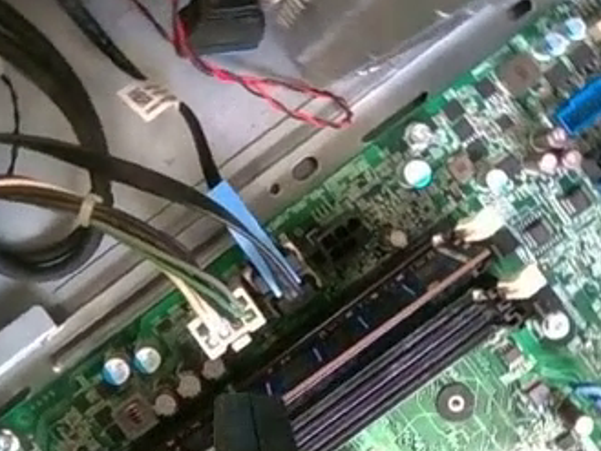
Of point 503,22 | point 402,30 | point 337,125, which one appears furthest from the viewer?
point 503,22

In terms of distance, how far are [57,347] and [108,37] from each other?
0.099 m

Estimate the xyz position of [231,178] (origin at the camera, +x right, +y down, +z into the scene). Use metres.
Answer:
(-0.022, -0.015, 0.228)

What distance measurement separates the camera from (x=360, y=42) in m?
0.157

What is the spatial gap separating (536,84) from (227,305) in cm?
11.8

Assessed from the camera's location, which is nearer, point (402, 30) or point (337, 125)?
point (402, 30)

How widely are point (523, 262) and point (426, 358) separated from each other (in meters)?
0.040

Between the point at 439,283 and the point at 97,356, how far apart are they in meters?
0.102

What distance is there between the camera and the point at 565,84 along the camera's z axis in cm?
22.7

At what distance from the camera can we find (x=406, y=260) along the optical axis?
8.64 inches

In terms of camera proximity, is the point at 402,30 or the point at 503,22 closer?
the point at 402,30

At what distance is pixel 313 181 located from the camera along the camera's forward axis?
0.228 meters

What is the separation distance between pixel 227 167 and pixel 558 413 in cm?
12.8

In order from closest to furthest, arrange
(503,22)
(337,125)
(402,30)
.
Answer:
(402,30) < (337,125) < (503,22)

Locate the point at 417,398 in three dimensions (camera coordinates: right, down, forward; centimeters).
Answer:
(3.5, 5.3, 23.1)

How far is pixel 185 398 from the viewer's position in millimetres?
213

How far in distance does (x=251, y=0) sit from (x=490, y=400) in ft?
0.469

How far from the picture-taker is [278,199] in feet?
0.747

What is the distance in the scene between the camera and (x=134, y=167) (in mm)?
172

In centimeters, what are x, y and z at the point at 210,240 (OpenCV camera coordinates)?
(-2.8, 0.4, 22.3)

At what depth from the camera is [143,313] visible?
21.6 cm

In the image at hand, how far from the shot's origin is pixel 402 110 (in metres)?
0.229

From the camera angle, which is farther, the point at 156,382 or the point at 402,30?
the point at 156,382
